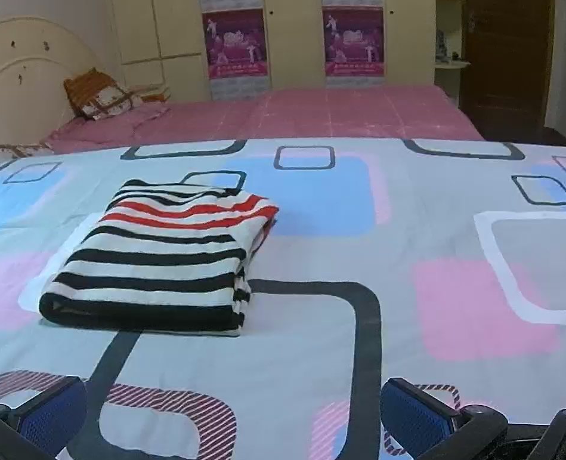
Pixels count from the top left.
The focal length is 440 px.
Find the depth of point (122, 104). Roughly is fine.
2.2 meters.
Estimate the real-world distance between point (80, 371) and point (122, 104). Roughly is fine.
~2.1 meters
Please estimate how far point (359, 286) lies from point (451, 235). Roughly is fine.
I get 0.2 meters.
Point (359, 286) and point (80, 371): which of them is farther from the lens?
Point (359, 286).
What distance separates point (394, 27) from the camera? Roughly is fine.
Approximately 2.7 meters.
